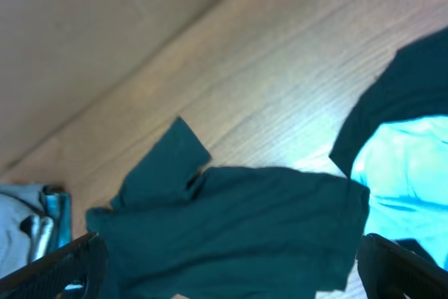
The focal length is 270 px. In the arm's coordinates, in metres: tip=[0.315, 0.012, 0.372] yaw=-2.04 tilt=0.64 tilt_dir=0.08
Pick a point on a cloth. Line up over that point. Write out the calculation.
Cloth: at (227, 232)
Going straight down, the gripper lands at: (315, 193)
Offset right in the picture ≈ -0.158 m
Offset up in the picture ≈ -0.075 m
Picture right, in the arm's axes = (cos(yaw), sin(yaw)) = (cos(-2.04), sin(-2.04)) = (-0.452, -0.892)
Picture up, in the arm's axes = (-sin(yaw), cos(yaw)) = (0.892, -0.452)
Move = offset right * picture right + offset up * picture up = -0.158 * (-0.452, -0.892) + (-0.075) * (0.892, -0.452) = (0.005, 0.175) m
Goal = tip + move = (0.315, 0.012) + (0.005, 0.175) = (0.320, 0.187) m
Distance to move = sqrt(0.005^2 + 0.175^2) = 0.175 m
Lined up before the move (within 0.02 m)? 0.175 >= 0.02, so no
